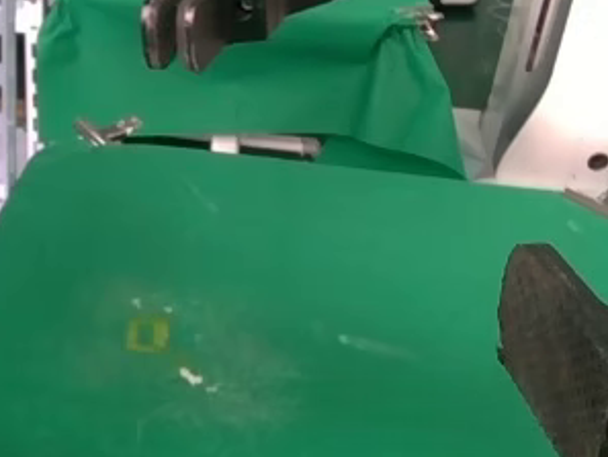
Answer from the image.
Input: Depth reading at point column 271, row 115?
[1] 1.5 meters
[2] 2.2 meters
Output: [1] 1.5 meters
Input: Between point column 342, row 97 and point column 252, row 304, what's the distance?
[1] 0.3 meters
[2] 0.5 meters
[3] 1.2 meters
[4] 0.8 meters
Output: [4] 0.8 meters
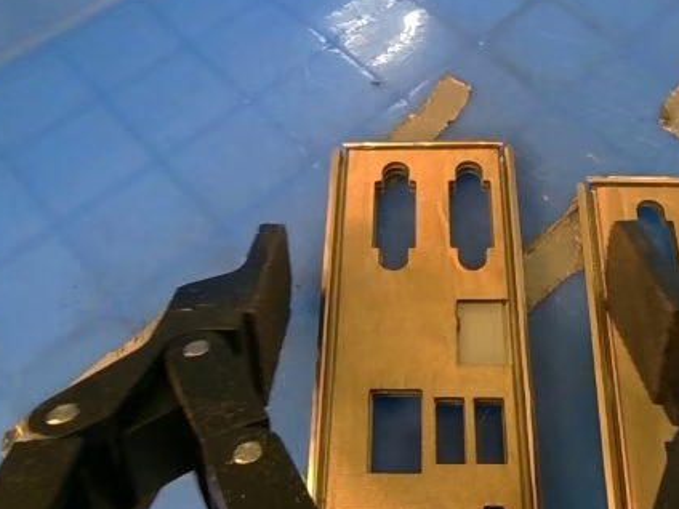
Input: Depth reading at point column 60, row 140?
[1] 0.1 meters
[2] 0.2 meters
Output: [2] 0.2 meters
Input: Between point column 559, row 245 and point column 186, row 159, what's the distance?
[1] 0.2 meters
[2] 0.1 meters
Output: [2] 0.1 meters
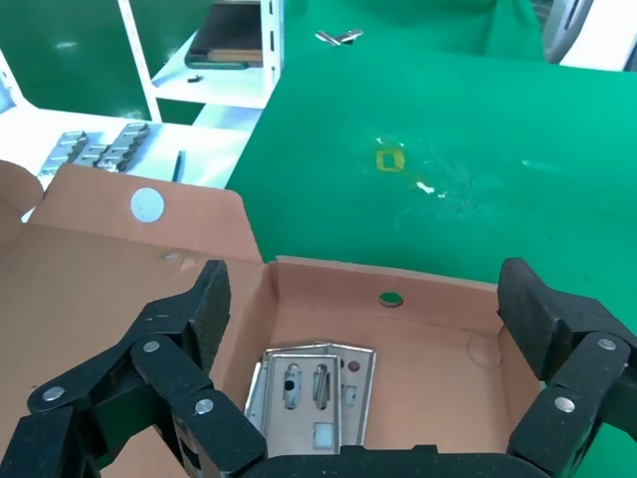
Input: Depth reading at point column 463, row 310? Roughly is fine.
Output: 0.3 meters
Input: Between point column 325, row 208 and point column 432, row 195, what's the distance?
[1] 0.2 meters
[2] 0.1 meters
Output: [2] 0.1 meters
